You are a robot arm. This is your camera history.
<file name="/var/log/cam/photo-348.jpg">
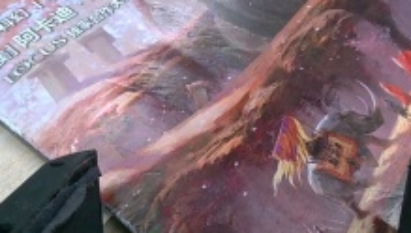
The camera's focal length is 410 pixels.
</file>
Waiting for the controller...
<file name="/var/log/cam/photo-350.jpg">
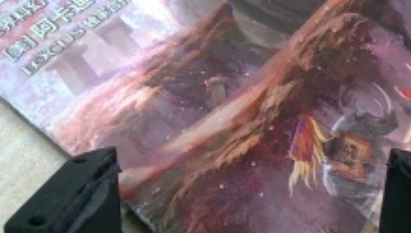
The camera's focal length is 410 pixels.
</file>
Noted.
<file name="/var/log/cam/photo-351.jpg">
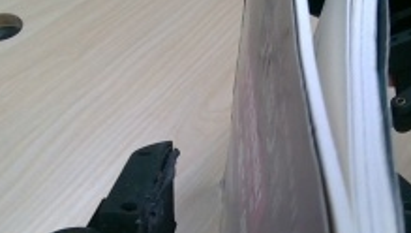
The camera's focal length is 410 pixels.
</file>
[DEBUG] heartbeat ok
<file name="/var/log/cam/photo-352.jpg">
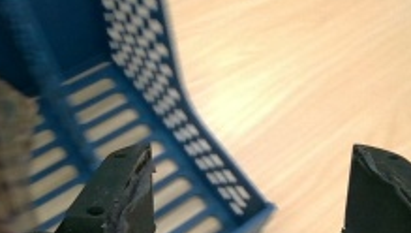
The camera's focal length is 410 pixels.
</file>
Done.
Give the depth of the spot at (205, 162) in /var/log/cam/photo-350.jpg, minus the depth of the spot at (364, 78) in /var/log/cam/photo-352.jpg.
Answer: -370 mm
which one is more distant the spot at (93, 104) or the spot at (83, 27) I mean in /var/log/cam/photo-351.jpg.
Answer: the spot at (83, 27)
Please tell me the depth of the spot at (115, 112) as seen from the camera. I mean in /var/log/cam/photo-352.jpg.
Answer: 431 mm
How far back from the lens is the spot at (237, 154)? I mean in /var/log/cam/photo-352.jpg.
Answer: 412 mm
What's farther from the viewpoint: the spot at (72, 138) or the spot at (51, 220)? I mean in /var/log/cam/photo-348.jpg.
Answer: the spot at (72, 138)
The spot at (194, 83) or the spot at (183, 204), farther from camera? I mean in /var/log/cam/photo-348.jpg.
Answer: the spot at (194, 83)
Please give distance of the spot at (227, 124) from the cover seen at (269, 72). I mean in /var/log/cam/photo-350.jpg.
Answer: 23 mm
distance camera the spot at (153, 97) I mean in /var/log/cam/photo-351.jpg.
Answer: 415 mm
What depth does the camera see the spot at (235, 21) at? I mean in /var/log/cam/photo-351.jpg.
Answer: 505 mm
